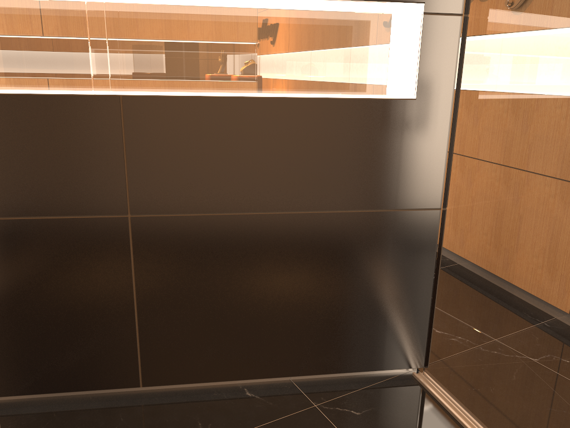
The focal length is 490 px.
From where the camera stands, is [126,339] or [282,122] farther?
[126,339]

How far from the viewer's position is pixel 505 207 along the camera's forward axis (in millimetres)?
1993

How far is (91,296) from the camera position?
2.26 meters

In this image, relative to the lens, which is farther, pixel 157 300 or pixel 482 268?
pixel 157 300

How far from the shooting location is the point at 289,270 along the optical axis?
2369mm

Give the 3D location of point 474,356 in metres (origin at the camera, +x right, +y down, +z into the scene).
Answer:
(0.86, 0.64, 2.23)

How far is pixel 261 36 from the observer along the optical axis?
81.2 inches

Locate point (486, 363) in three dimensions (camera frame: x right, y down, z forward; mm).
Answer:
(882, 653, 2164)

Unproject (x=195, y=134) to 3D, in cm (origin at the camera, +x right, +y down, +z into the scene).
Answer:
(-39, -34, 213)

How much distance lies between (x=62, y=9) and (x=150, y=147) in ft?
2.04

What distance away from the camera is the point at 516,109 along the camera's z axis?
1901 millimetres

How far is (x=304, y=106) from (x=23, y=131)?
1175 millimetres

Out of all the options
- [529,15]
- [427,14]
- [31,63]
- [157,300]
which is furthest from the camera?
[157,300]

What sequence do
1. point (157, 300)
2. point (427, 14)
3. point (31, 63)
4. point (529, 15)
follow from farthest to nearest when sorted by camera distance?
point (157, 300) → point (427, 14) → point (31, 63) → point (529, 15)

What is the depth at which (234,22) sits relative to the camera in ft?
6.67

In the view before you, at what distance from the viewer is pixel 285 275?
93.4 inches

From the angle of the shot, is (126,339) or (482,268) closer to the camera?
(482,268)

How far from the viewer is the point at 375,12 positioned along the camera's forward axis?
82.8 inches

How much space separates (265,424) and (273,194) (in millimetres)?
1058

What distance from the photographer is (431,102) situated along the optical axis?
2.24 m

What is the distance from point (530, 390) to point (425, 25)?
5.13ft

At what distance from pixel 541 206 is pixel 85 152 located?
71.8 inches

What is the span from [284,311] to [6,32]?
5.51ft
